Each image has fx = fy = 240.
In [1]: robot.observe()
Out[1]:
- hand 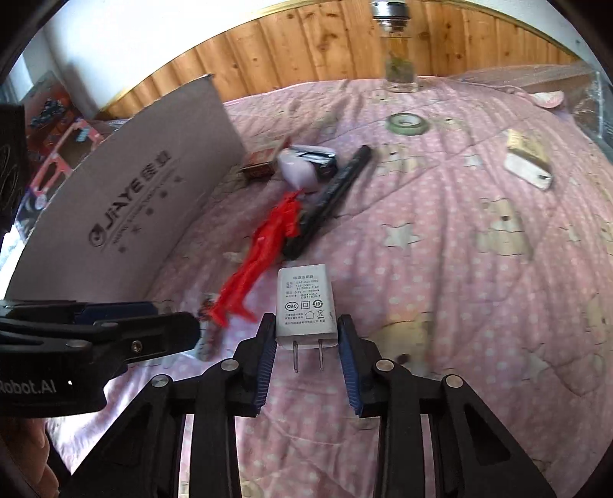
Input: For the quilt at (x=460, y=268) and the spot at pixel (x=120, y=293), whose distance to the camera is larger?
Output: The spot at pixel (x=120, y=293)
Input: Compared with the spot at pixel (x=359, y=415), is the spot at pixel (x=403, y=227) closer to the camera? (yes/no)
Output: No
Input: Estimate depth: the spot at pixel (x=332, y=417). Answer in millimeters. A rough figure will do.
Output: 99 mm
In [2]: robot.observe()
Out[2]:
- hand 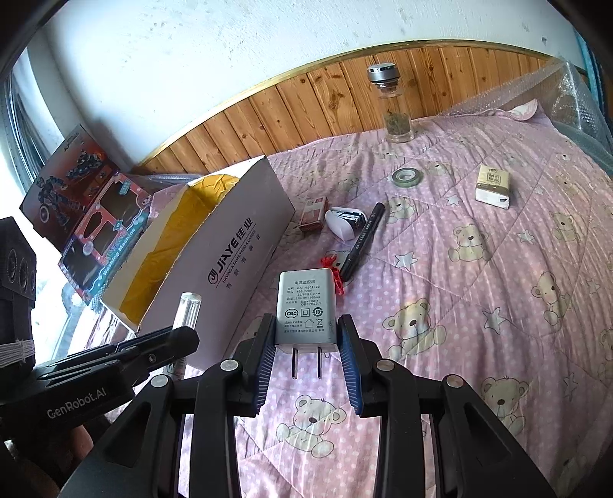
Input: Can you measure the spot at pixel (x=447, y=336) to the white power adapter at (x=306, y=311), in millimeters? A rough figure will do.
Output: 159 mm
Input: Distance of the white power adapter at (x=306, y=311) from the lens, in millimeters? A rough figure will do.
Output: 116 mm
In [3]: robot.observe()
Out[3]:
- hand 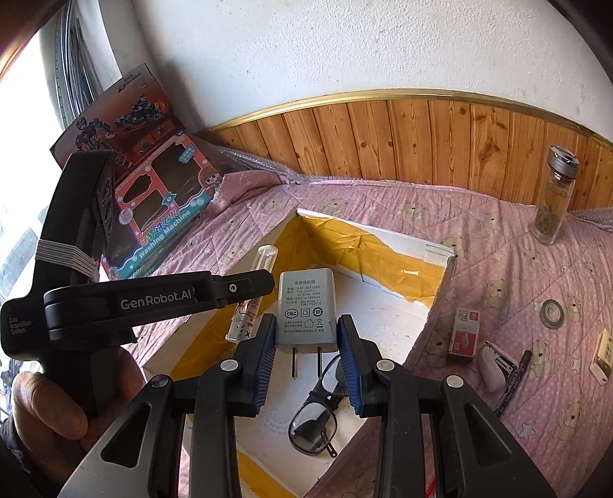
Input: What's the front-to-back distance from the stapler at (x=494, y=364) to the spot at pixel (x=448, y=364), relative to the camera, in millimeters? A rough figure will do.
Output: 43 mm
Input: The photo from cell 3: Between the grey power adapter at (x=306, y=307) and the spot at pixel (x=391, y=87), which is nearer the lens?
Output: The grey power adapter at (x=306, y=307)
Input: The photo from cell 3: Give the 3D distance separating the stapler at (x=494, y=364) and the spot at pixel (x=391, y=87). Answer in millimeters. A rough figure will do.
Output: 519 mm
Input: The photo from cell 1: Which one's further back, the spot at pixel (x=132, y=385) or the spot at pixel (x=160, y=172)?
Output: The spot at pixel (x=160, y=172)
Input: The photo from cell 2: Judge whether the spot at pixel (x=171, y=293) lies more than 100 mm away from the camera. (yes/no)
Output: Yes
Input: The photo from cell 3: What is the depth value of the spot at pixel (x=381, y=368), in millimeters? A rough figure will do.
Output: 78 mm
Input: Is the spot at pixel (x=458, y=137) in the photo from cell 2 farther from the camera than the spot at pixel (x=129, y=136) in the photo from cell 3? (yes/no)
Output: No
